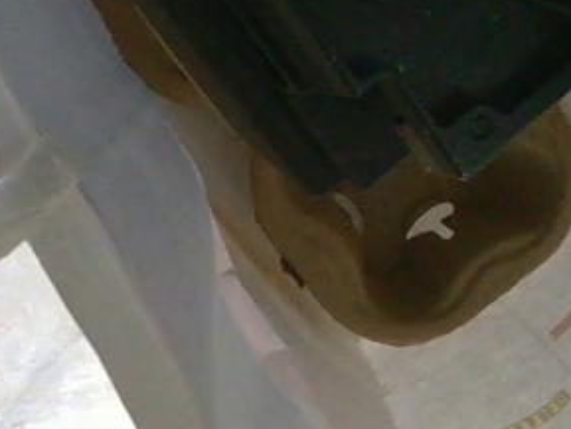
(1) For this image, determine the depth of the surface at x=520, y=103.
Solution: 0.107 meters
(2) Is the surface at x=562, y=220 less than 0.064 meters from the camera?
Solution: nope
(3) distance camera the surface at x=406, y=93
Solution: 0.104 meters
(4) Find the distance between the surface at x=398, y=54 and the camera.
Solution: 0.103 meters
